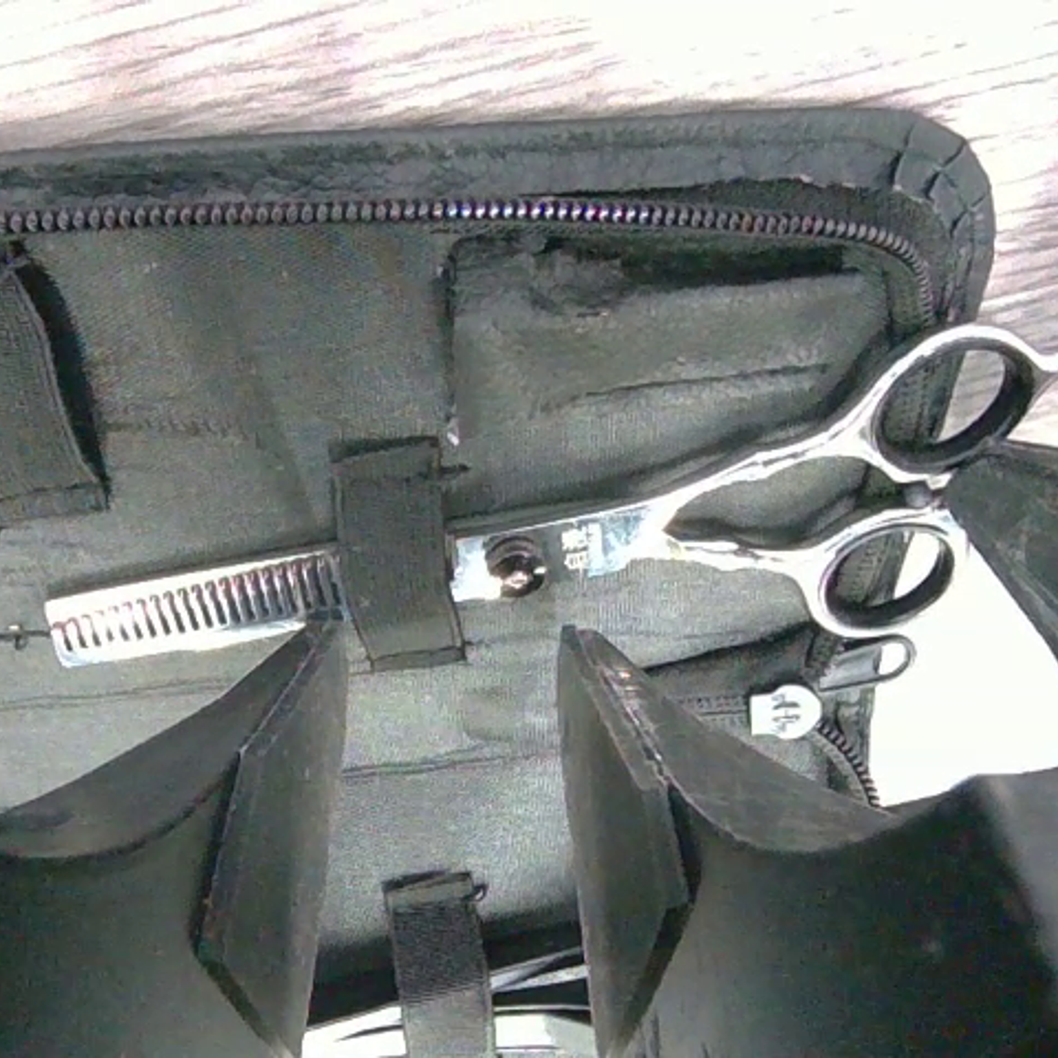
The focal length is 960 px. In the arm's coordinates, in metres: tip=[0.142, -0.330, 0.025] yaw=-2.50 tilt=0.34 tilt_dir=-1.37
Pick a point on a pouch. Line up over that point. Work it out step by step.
Pouch: pixel (195, 331)
Spot straight below the gripper: (443, 643)
Offset right in the image ~ -0.031 m
Offset up in the image ~ 0.052 m
Image right, in the arm's axes = (cos(yaw), sin(yaw)) = (cos(-2.50), sin(-2.50)) = (-0.801, -0.598)
Image up, in the arm's axes = (-sin(yaw), cos(yaw)) = (0.598, -0.801)
Move = offset right * image right + offset up * image up = -0.031 * (-0.801, -0.598) + 0.052 * (0.598, -0.801) = (0.056, -0.023) m
New position = tip + move = (0.142, -0.330) + (0.056, -0.023) = (0.198, -0.353) m
Length of the move = sqrt(0.056**2 + (-0.023)**2) = 0.061 m
Lined up to begin with (within 0.02 m)? 0.061 >= 0.02, so no
